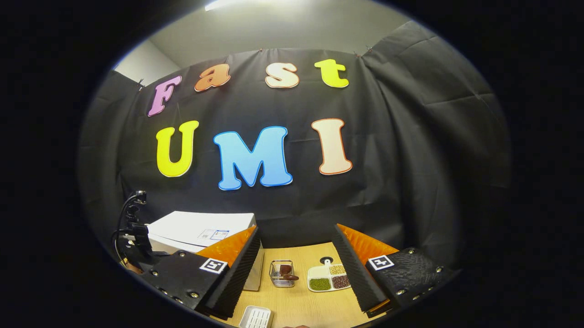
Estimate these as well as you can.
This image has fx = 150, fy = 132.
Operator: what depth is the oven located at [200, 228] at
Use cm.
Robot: 38.2cm.
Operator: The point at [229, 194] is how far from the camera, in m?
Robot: 0.634m.
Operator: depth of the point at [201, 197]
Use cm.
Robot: 60.5cm.
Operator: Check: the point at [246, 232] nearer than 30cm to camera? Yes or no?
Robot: Yes.
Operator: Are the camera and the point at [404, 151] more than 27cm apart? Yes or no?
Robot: Yes.
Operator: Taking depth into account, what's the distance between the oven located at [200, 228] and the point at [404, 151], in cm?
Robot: 95.1cm.
